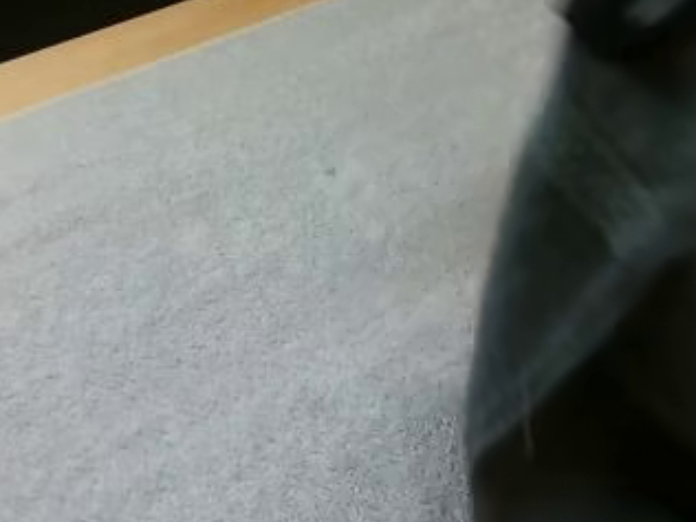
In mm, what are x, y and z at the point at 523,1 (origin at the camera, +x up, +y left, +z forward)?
(136, -91, 693)

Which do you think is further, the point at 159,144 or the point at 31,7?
the point at 31,7

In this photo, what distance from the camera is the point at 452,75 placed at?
2.105 feet

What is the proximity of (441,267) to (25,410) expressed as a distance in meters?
0.17

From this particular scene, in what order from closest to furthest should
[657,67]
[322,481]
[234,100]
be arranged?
[657,67] < [322,481] < [234,100]

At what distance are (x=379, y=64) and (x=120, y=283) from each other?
181 mm

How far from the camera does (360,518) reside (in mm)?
454

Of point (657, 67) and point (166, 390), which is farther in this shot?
point (166, 390)

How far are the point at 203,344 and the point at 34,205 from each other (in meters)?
0.13

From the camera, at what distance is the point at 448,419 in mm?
482

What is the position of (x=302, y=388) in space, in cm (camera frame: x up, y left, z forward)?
(-4.7, 1.6, 50.0)

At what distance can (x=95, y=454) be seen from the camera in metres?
0.49

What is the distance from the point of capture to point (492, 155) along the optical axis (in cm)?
59.7

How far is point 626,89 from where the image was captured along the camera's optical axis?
0.31 metres

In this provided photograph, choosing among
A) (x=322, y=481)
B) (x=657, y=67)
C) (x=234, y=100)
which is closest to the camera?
(x=657, y=67)

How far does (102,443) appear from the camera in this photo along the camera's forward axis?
491 millimetres

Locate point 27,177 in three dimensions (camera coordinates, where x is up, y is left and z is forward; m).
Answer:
(0.038, 0.141, 0.619)

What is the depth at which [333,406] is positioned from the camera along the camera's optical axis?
0.49 meters

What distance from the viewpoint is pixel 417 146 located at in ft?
1.99

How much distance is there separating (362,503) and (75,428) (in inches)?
4.36

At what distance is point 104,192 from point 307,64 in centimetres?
12.5

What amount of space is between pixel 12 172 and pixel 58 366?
5.30 inches
